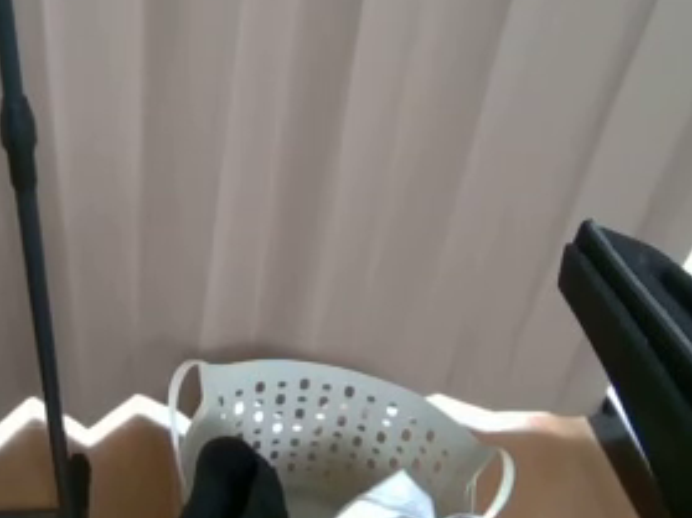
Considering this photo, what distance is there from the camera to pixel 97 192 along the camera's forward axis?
43.71 inches

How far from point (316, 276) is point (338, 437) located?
0.887 ft

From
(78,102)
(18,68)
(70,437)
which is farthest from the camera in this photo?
(70,437)

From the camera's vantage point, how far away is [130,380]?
1431mm

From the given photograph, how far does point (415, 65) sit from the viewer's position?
1091 mm

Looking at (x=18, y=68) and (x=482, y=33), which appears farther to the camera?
(x=482, y=33)

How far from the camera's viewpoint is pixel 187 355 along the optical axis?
1.39 metres

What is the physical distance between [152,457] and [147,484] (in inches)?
2.48

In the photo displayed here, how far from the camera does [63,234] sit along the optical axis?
3.694 feet

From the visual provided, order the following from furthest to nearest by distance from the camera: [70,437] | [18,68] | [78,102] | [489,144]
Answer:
1. [70,437]
2. [489,144]
3. [78,102]
4. [18,68]

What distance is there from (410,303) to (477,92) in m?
0.41

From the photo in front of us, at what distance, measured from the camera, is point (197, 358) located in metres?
1.39

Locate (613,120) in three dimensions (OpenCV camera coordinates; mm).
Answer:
(373, -196, 1220)

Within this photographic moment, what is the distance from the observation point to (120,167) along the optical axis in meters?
1.11

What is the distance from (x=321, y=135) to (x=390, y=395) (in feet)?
1.37

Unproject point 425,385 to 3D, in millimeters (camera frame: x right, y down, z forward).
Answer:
(148, 246, 1600)

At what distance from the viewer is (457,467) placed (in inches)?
46.92

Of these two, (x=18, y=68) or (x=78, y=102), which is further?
(x=78, y=102)

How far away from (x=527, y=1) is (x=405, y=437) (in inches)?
25.64

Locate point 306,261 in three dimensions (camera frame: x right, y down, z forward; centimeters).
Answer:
(-6.6, 0.4, 128.9)

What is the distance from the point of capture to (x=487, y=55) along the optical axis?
3.630 ft

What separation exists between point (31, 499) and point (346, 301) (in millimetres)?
648

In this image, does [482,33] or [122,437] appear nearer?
[482,33]
